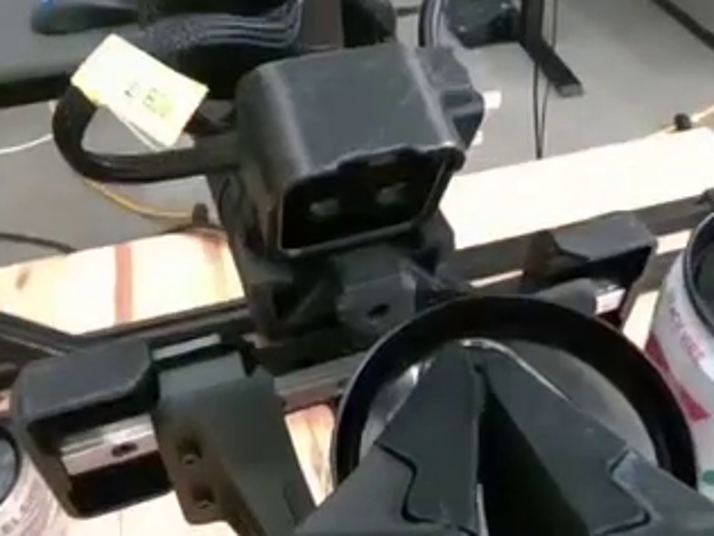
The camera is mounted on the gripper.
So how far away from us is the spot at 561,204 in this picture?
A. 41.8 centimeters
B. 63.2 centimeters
B.
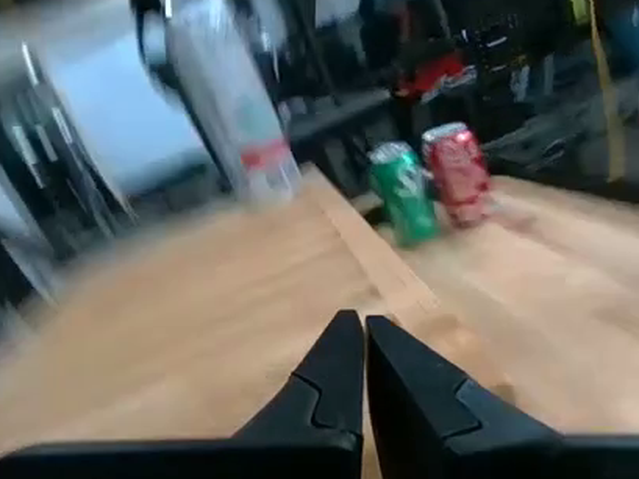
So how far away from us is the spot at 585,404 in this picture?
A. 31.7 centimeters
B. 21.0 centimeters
A.
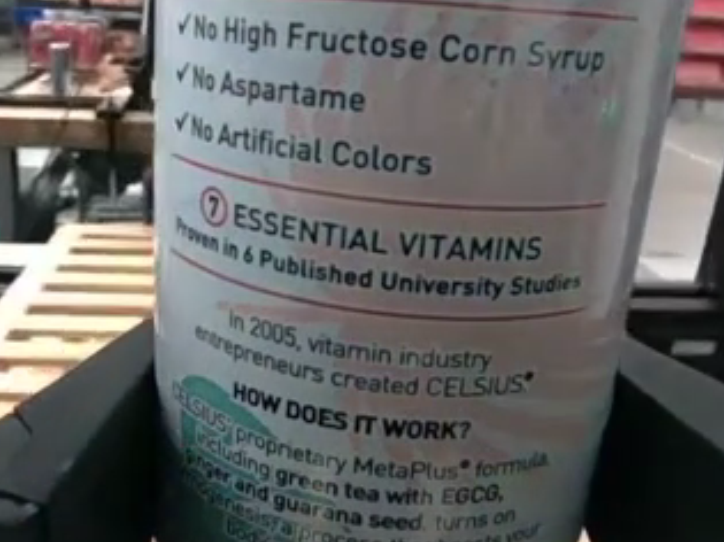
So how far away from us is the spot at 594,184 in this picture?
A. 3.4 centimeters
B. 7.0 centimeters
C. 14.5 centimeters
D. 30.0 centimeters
B.
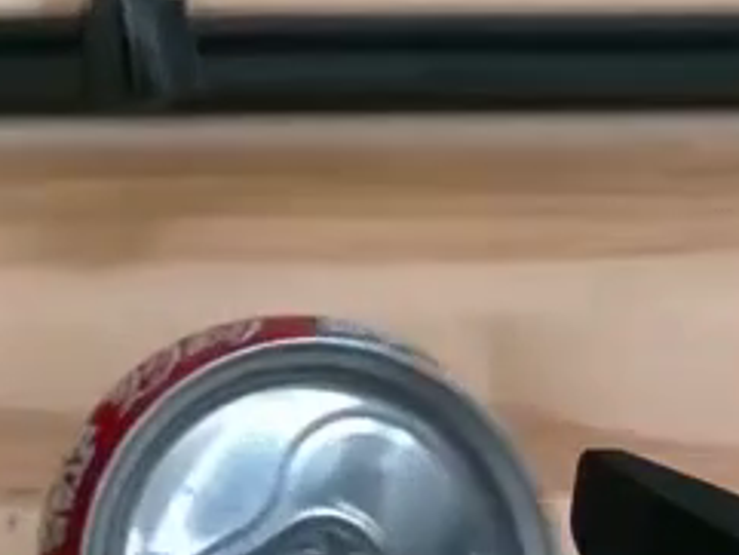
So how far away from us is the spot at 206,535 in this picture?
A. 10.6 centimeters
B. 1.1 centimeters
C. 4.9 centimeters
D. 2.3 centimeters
A.
